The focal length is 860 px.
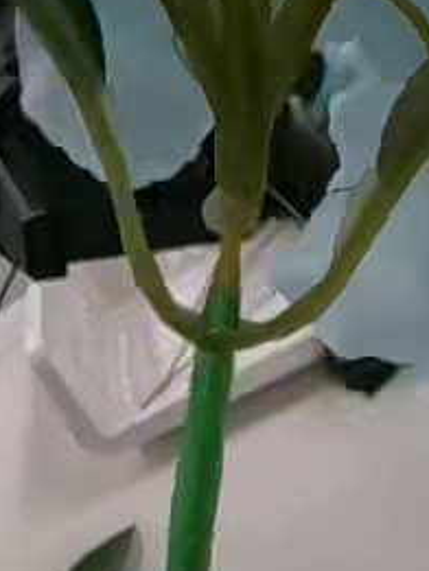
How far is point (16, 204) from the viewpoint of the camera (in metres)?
0.263

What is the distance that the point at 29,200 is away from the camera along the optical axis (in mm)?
266

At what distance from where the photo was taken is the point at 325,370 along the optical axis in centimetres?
65.1

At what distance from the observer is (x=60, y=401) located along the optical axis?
2.053ft

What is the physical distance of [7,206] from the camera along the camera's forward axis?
0.875 feet

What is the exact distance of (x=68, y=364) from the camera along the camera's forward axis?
2.145 feet

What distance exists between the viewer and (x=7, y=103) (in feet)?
0.875

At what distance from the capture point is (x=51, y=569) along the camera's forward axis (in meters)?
0.603

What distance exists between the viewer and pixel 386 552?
19.27 inches
